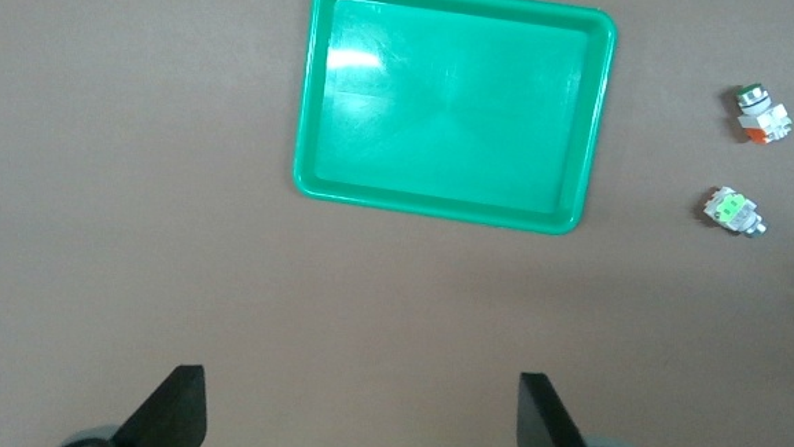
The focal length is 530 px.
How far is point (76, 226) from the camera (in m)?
0.669
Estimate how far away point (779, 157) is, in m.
0.614
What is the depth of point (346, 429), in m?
0.696
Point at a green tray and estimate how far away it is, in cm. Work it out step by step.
Position in the image: (454, 102)
Edges: (303, 82), (597, 125)
Apparent span = √((597 - 303)² + (125 - 82)²) = 297 px
Physical span ≈ 33.4 cm
Distance = focal length · physical span / apparent span = 530 · 33.4 / 297 = 59.6 cm
